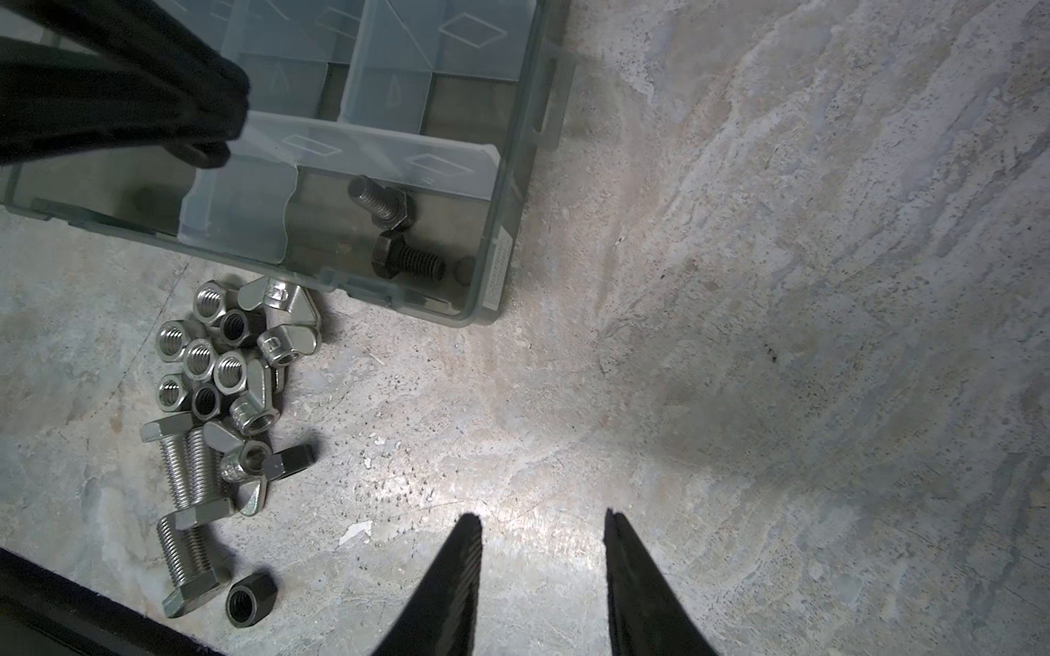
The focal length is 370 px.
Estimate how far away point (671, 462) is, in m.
0.176
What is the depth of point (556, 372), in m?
0.190
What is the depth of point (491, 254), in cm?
15.4
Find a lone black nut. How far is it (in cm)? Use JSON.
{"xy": [250, 599], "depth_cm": 19.8}
